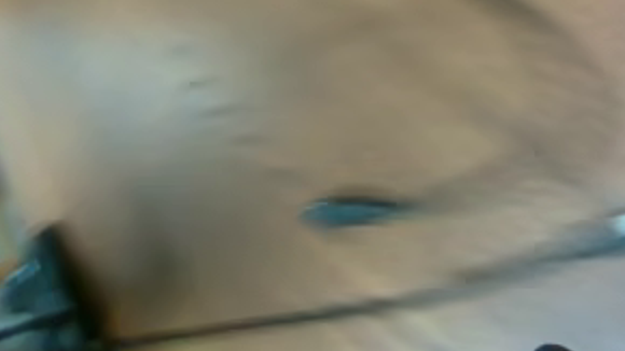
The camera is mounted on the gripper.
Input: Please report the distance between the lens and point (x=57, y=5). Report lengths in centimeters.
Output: 56.9 cm.
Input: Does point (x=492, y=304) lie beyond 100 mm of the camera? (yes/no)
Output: Yes.
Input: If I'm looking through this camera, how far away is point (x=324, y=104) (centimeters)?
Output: 35.3 cm.
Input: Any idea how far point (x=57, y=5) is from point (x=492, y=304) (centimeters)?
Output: 44.5 cm.
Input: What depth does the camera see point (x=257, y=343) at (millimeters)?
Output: 384 mm.
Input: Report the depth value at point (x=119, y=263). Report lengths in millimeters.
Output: 485 mm.
